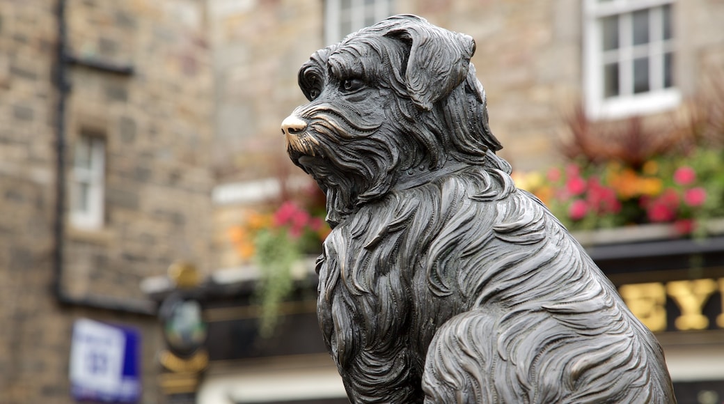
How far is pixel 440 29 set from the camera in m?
2.75

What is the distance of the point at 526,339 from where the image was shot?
2.47 m

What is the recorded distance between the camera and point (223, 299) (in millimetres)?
10695

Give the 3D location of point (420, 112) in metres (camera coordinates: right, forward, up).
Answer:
(0.14, 2.71, 0.21)

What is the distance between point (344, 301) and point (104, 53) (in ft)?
51.2

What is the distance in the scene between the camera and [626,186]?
8.32 metres

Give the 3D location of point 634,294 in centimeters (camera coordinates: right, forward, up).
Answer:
(204, 852, -69)

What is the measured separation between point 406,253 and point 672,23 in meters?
7.53

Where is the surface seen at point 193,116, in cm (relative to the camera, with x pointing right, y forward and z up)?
(-279, 1894, 142)

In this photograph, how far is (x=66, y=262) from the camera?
16625 mm

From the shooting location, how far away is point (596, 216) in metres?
8.48

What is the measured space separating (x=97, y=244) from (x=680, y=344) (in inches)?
430

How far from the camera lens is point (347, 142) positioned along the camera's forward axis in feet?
8.85

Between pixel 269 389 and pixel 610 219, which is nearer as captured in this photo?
pixel 610 219

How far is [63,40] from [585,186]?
1060 centimetres

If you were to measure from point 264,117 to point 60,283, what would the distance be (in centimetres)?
607

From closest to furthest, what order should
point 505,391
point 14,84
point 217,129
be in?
point 505,391 → point 217,129 → point 14,84

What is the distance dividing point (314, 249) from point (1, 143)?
770 cm

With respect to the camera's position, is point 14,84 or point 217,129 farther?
point 14,84

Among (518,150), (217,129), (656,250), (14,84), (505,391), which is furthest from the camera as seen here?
(14,84)

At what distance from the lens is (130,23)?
1794 cm

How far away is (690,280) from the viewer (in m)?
8.27
